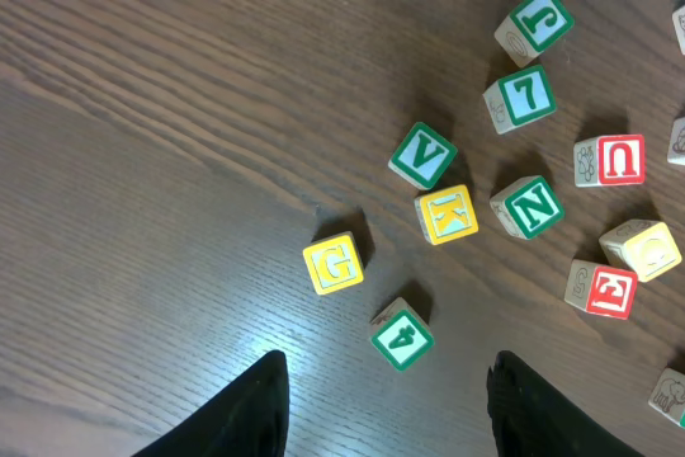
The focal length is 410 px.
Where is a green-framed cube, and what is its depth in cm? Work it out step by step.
Position in the image: (424, 156)
Edge pixels: (407, 179), (439, 135)
Span in the image = sqrt((439 - 407)^2 + (179 - 135)^2) = 54 px
Physical span ≈ 3.3 cm
Depth = focal length * physical span / span in the image = 410 * 3.3 / 54 = 25.1 cm
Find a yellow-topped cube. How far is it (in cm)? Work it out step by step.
Position in the image: (330, 254)
Edge pixels: (308, 272), (358, 255)
Span in the image = sqrt((358 - 308)^2 + (272 - 255)^2) = 53 px
Physical span ≈ 3.1 cm
Depth = focal length * physical span / span in the image = 410 * 3.1 / 53 = 24.0 cm
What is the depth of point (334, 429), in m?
0.29
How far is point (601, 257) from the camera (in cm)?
28.7
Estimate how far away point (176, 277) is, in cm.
27.4
